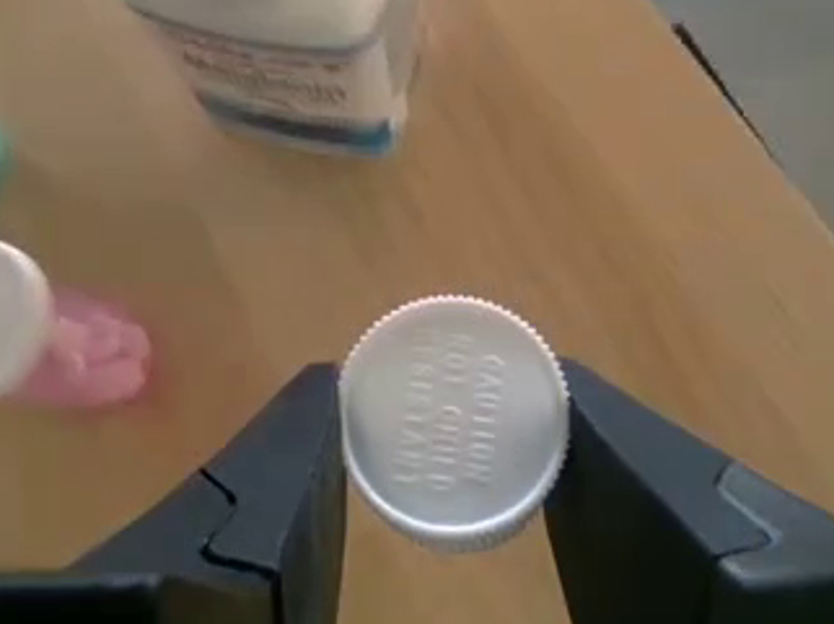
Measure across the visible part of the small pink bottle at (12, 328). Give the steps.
Real size ≈ 2.3 cm
Edges: (9, 397), (16, 249)
Size in pixels = √((16 − 9)² + (397 − 249)²) = 148 px
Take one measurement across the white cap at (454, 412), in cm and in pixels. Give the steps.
Real size ≈ 2.8 cm
Edges: (444, 299), (467, 549)
Size in pixels = √((467 − 444)² + (549 − 299)²) = 251 px
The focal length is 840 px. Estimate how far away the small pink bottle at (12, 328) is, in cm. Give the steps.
Distance = focal length × real size / size in pixels = 840 × 2.3 / 148 = 13.1 cm
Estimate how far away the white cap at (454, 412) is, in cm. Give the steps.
Distance = focal length × real size / size in pixels = 840 × 2.8 / 251 = 9.4 cm
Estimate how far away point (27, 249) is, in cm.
19.5
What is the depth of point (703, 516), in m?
0.07
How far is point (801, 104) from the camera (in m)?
1.17
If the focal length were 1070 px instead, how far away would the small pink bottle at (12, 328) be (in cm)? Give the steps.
Distance = focal length × real size / size in pixels = 1070 × 2.3 / 148 = 16.6 cm
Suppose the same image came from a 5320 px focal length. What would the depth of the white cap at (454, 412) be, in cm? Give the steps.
Distance = focal length × real size / size in pixels = 5320 × 2.8 / 251 = 59.3 cm
